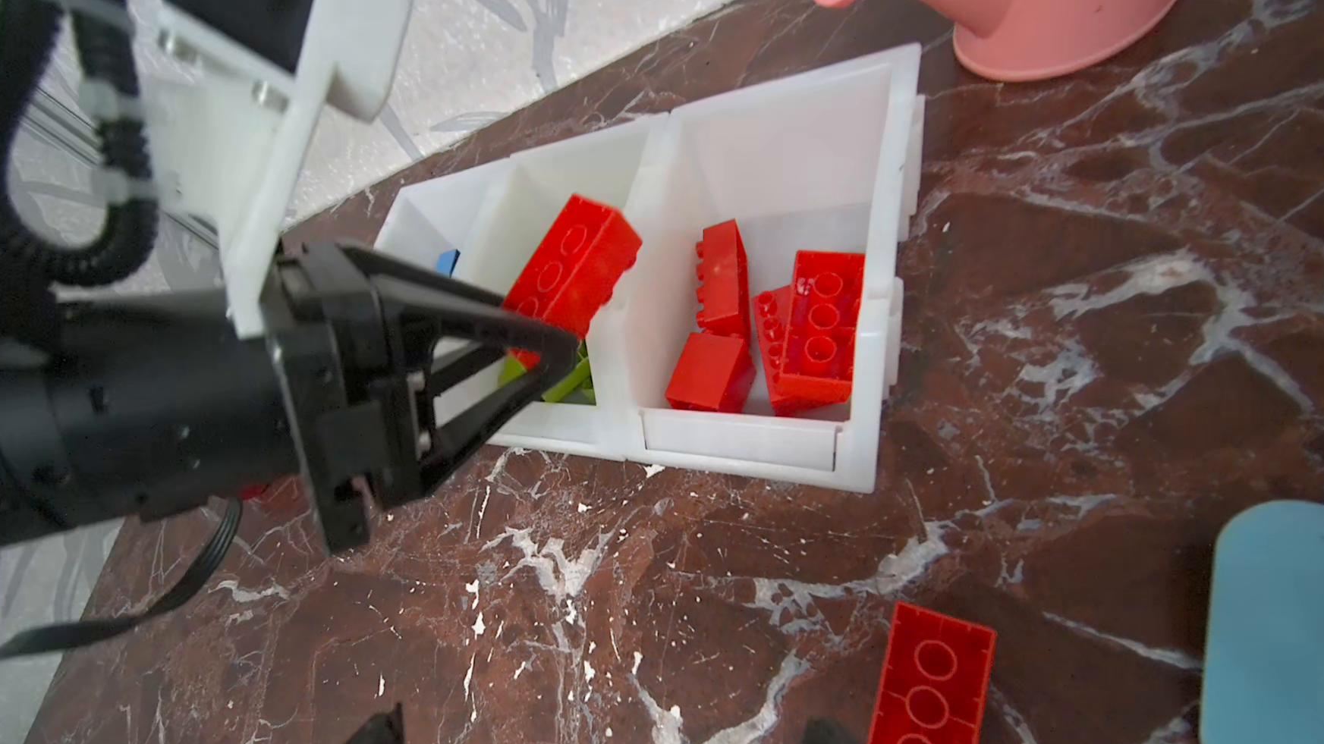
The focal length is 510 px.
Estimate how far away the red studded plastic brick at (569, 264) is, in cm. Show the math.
Real size ≈ 3.5 cm
Edges: (539, 245), (611, 291)
Apparent size = sqrt((611 - 539)^2 + (291 - 245)^2) = 85 px
Distance from the camera = focal length * real size / apparent size = 510 * 3.5 / 85 = 21.0 cm
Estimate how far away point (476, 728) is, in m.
0.293
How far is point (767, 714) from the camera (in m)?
0.227
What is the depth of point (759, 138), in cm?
27.8
